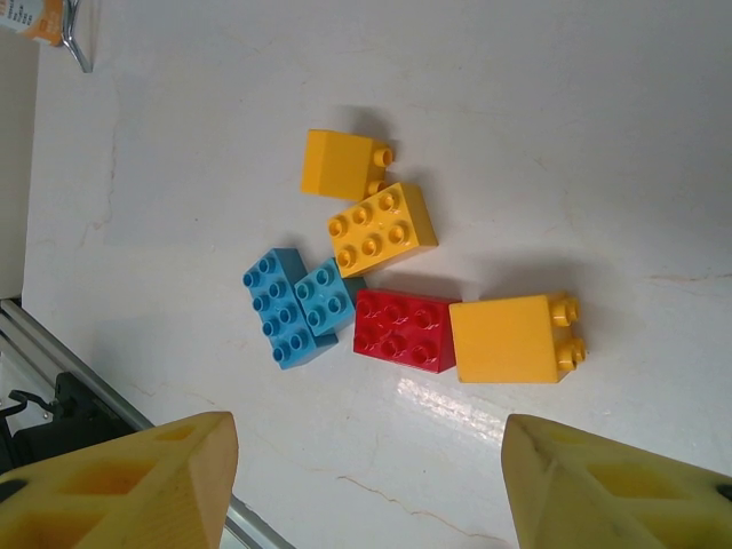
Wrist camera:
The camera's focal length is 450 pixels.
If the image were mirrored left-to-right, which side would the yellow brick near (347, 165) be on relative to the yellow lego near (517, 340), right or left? right
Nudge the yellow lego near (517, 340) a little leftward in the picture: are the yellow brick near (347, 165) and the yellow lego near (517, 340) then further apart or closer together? closer together
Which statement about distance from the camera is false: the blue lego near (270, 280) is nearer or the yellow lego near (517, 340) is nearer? the blue lego is nearer
